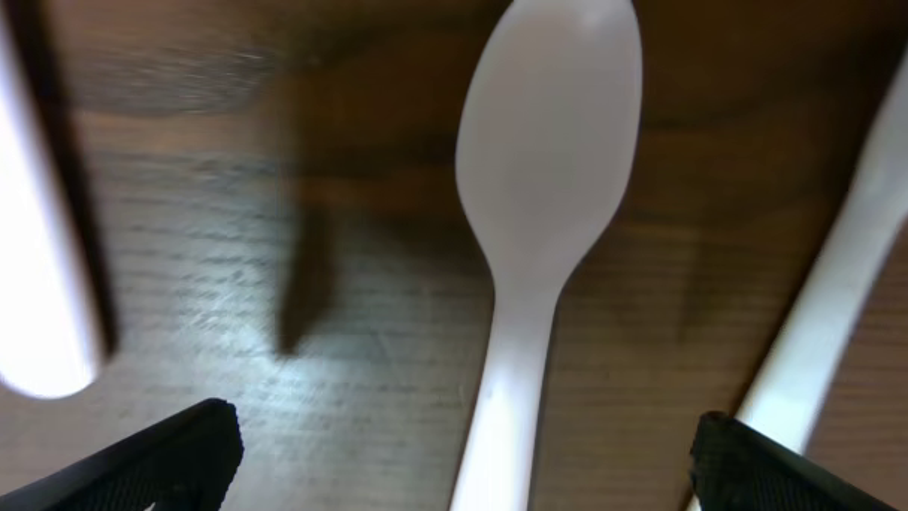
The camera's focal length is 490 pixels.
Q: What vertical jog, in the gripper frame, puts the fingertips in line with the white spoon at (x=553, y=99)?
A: Up by 0.062 meters.
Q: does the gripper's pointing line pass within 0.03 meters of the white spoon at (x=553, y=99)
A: No.
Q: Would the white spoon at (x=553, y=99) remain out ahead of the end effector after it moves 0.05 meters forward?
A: No.
